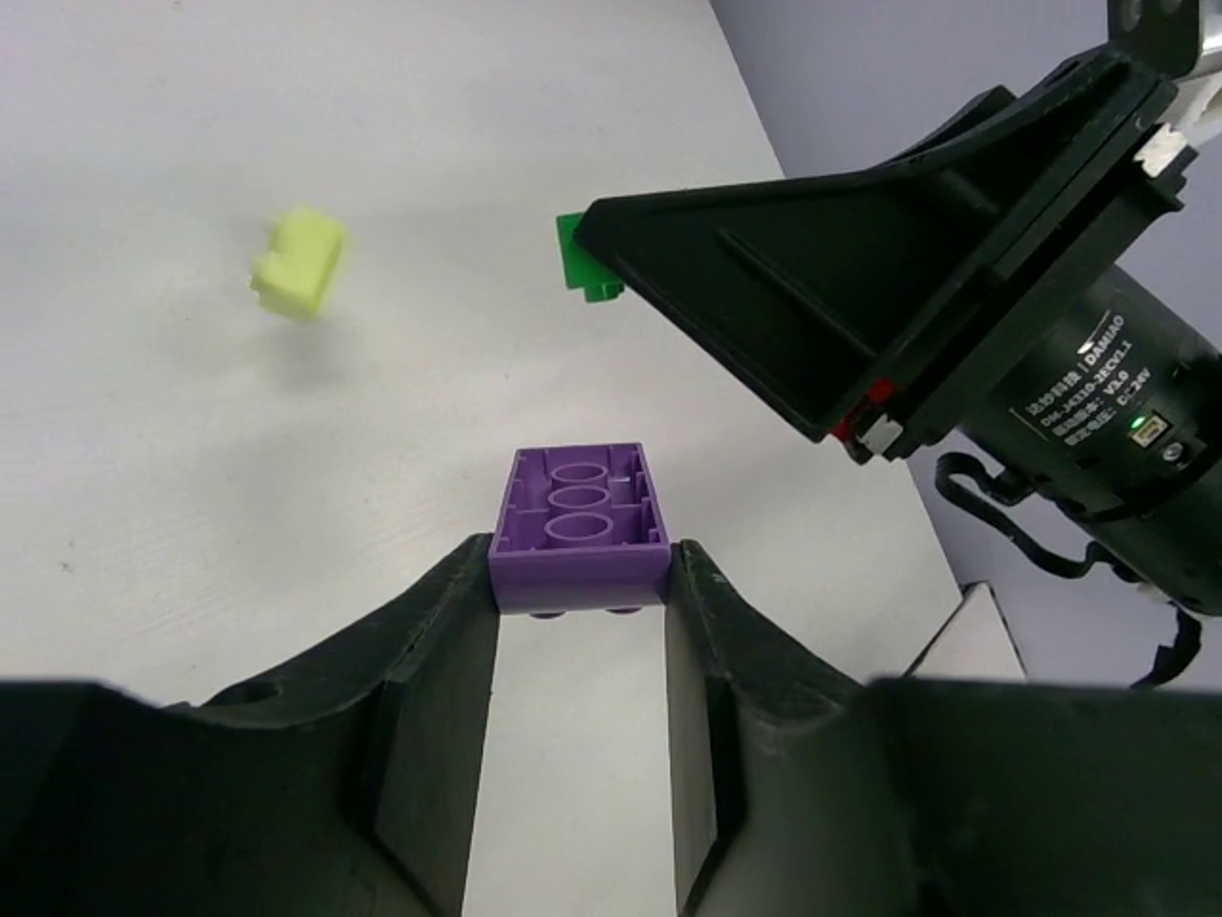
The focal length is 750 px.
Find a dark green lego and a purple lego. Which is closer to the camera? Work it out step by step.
Dark green lego: at (587, 276), depth ≈ 19.0 cm
Purple lego: at (579, 543), depth ≈ 14.2 cm
Depths: 14.2 < 19.0
Answer: purple lego
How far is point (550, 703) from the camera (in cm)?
34.4
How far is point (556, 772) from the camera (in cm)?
33.6
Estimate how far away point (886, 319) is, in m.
0.174
